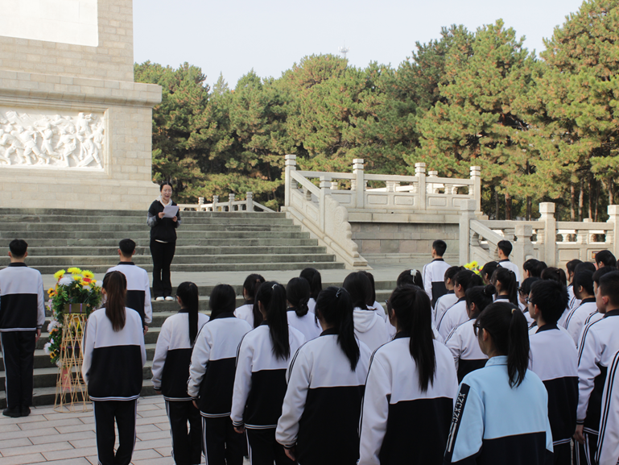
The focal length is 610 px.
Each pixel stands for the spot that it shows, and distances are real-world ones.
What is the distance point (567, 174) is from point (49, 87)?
52.7 ft

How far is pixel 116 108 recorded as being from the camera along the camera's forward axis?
51.0 feet

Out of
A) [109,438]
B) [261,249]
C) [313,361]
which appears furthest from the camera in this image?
[261,249]

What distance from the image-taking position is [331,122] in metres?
31.3

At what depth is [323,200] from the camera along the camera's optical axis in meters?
14.1

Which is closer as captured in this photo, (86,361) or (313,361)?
(313,361)

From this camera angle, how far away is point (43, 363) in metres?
6.47

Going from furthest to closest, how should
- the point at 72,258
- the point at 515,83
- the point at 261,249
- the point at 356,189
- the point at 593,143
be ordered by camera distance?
the point at 515,83, the point at 593,143, the point at 356,189, the point at 261,249, the point at 72,258

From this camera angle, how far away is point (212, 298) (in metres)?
3.72

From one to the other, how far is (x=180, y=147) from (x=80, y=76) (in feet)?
52.2

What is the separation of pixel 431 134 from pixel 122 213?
14.5 metres

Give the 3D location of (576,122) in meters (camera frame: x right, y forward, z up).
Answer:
(8.36, 18.79, 3.45)

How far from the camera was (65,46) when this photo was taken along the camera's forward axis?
15462mm

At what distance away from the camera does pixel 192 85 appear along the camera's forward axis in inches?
1256

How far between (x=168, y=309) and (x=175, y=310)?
0.08 meters

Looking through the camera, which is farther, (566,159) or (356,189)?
(566,159)

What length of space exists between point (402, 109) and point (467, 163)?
5.08 metres

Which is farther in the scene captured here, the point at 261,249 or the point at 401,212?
the point at 401,212

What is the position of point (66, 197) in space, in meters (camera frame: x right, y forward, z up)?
(-5.83, 14.62, 0.83)

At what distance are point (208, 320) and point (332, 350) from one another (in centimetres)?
123

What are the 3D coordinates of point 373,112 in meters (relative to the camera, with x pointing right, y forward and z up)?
(3.25, 30.87, 6.13)

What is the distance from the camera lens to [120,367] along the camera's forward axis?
3938 millimetres

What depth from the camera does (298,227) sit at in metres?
15.0
